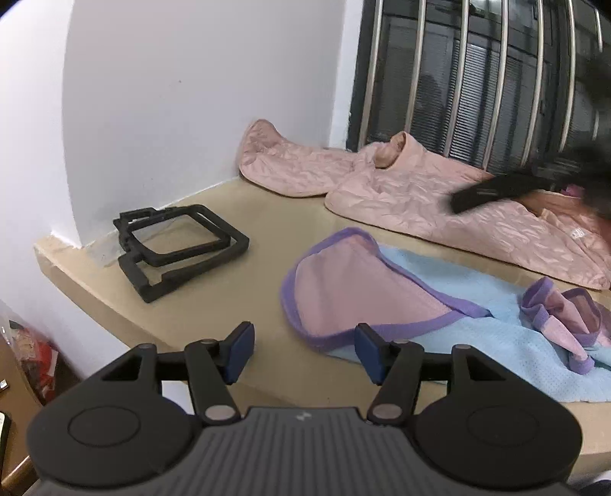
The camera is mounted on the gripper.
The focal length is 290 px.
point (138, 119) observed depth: 249 millimetres
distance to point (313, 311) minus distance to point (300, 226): -123 millimetres
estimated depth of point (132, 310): 173 millimetres
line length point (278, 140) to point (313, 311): 472 millimetres
